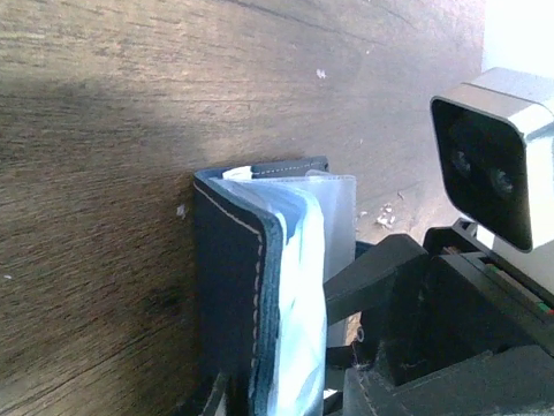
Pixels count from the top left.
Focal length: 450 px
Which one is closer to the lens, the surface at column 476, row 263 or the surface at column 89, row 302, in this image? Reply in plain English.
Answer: Looks like the surface at column 89, row 302.
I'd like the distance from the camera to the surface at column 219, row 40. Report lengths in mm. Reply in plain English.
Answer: Depth: 149 mm.
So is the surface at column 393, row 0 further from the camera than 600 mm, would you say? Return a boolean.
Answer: false
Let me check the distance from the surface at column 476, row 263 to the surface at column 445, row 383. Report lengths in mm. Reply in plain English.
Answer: It comes to 56 mm.
